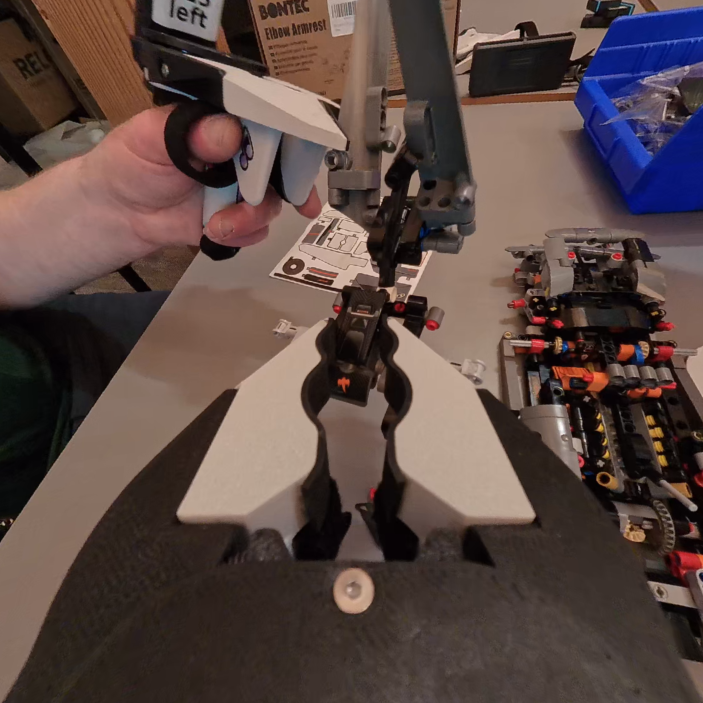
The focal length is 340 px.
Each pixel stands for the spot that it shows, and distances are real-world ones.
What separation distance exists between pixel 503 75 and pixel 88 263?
580mm

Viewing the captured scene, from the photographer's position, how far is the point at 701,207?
1.063 ft

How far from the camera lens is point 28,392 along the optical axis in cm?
33.3

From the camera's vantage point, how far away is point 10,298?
329mm

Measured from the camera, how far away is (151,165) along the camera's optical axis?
234 mm

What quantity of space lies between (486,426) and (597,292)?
235mm

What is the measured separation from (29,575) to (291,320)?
0.26 meters

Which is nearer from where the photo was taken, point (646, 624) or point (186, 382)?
point (646, 624)

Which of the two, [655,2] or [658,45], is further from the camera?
[655,2]

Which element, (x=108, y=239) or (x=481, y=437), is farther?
(x=108, y=239)

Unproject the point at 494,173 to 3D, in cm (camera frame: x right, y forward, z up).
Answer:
(17.5, 41.2, 21.5)

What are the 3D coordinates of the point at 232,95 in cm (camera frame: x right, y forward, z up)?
(-5.4, 16.1, 11.8)

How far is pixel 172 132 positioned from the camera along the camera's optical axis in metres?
0.19

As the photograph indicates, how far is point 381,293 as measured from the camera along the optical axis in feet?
0.47

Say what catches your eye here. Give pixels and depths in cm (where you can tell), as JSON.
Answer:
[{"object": "orange emblem", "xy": [344, 384], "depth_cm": 13.3}, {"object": "cardboard box", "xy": [303, 24], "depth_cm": 48.3}, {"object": "blue parts bin", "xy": [678, 122]}, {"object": "sticker sheet", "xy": [338, 250], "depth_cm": 37.1}, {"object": "partly built Lego car", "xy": [590, 365]}, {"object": "grey table", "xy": [170, 387], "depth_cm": 30.0}]

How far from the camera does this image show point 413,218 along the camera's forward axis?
141 mm

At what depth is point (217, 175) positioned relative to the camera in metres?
0.20

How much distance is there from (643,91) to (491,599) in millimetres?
543
